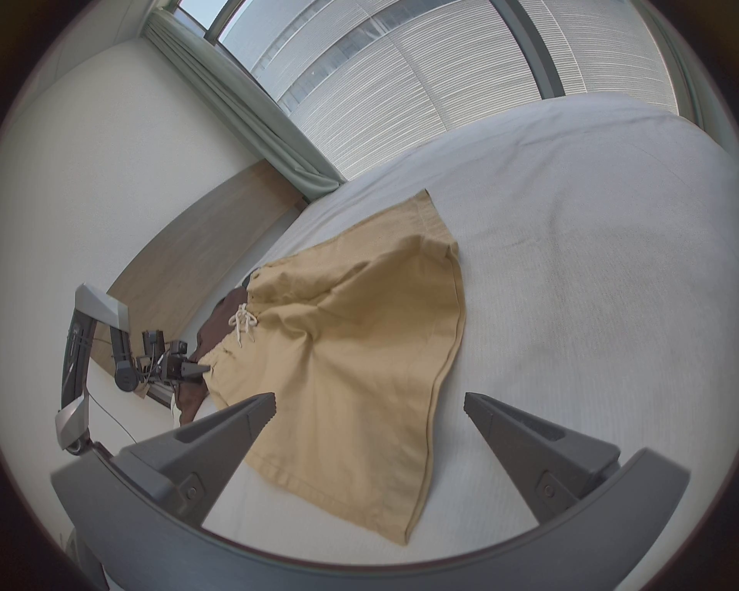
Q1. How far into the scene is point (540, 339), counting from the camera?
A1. 10.0cm

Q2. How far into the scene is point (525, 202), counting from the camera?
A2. 17.9cm

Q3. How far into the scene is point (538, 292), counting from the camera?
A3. 11.8cm

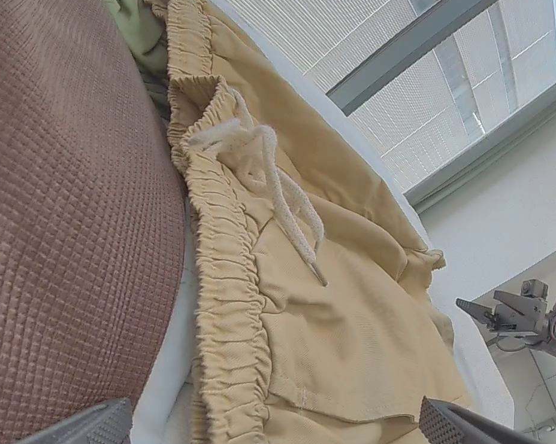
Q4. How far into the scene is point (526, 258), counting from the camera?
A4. 166.5cm

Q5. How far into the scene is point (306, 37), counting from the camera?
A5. 128.6cm

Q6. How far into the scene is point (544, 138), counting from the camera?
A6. 170.1cm

